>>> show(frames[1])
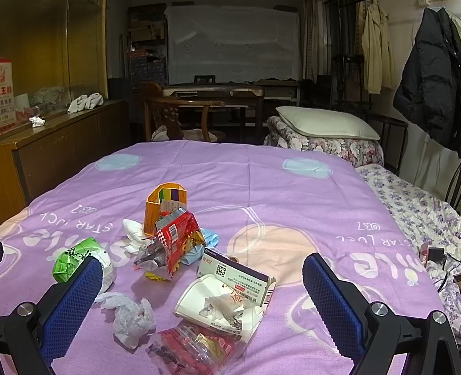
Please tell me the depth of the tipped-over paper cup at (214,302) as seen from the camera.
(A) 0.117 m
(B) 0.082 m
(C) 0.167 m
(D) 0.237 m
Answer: (D) 0.237 m
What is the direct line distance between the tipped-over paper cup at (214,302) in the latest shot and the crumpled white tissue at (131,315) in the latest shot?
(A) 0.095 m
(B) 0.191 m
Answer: (A) 0.095 m
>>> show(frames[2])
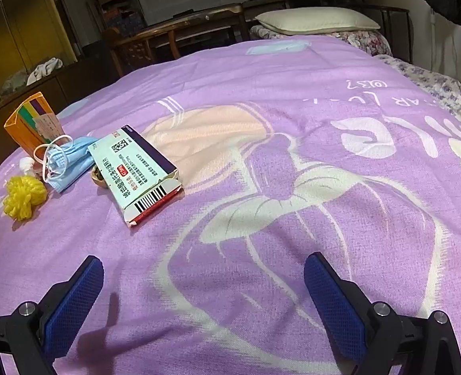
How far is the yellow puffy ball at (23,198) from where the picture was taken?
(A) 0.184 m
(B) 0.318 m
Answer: (A) 0.184 m
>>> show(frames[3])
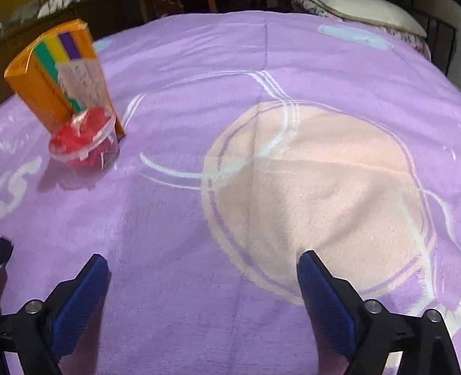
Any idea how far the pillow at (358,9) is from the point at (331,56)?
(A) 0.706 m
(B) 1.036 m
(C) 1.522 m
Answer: (B) 1.036 m
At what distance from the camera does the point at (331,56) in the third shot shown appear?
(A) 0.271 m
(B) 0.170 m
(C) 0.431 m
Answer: (A) 0.271 m
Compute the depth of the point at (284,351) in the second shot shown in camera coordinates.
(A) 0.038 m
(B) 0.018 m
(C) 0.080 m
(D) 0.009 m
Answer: (C) 0.080 m
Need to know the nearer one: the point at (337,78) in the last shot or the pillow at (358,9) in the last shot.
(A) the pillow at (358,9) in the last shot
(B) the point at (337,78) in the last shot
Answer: (B) the point at (337,78) in the last shot
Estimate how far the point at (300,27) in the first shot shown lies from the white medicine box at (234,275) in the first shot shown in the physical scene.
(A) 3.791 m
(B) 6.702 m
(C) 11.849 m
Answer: (A) 3.791 m
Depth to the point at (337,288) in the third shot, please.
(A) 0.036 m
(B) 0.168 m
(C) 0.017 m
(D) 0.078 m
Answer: (D) 0.078 m
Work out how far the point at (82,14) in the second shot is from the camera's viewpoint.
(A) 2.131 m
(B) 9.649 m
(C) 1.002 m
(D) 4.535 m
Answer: (A) 2.131 m
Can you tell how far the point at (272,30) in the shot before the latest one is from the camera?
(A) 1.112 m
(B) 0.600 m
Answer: (A) 1.112 m
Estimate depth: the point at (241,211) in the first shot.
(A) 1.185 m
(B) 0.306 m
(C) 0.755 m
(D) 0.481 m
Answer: (D) 0.481 m
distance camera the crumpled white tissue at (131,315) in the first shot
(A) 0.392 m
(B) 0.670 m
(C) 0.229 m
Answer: (C) 0.229 m
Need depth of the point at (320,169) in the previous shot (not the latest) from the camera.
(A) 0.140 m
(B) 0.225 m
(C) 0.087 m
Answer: (A) 0.140 m
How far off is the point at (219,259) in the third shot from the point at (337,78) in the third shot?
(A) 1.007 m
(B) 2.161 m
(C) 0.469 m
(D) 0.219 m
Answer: (D) 0.219 m
